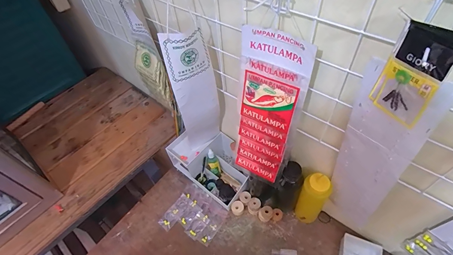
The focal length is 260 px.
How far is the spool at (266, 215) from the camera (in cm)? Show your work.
Edge pixels: (265, 205), (265, 222)
True span ≈ 4.3 cm
Span in pixels = 222 - 205 = 17 px
Depth = focal length × true span / span in pixels = 260 × 4.3 / 17 = 65.8 cm
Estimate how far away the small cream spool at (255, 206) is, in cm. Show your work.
Edge pixels: (253, 197), (253, 214)
True span ≈ 4.8 cm
Span in pixels = 214 - 197 = 17 px
Depth = focal length × true span / span in pixels = 260 × 4.8 / 17 = 73.4 cm
